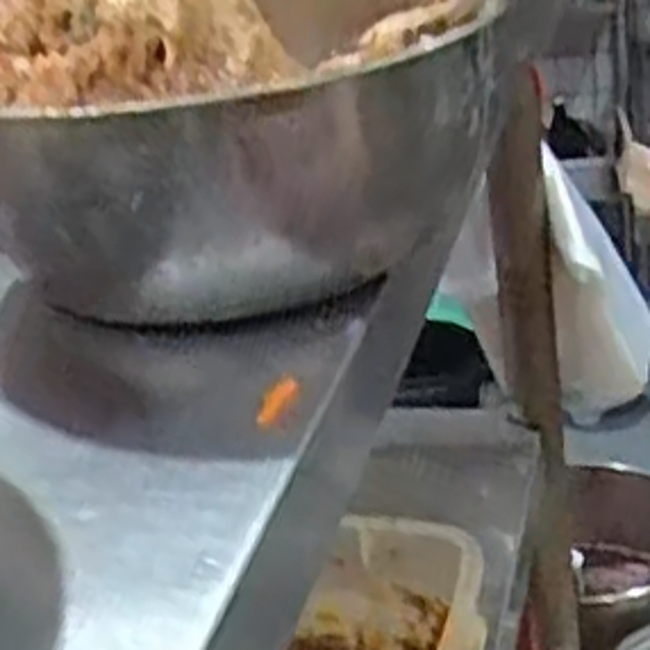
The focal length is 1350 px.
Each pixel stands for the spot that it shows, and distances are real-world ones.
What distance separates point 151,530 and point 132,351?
0.12 metres

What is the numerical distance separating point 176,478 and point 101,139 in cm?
10.4

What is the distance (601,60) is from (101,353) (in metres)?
1.59

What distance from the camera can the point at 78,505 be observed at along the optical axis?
36.2cm

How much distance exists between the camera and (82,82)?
0.42 meters

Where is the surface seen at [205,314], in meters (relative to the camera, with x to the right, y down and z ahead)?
(-0.039, -0.003, 0.446)

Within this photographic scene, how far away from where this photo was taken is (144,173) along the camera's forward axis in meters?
0.40

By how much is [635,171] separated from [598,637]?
67.2cm

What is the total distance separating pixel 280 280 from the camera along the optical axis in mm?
439

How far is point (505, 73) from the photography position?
0.69m

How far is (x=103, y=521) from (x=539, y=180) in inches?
18.60

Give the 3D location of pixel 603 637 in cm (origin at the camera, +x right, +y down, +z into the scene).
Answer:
(28.3, 31.7, 133.7)

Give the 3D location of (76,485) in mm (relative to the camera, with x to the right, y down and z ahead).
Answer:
(-68, 44, 369)

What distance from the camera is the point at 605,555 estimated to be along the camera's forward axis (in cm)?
156.5

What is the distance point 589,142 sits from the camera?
7.264ft

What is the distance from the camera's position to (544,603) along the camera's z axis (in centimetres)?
95.4

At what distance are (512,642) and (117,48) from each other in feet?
2.08

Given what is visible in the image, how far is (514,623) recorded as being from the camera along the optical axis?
0.93 m
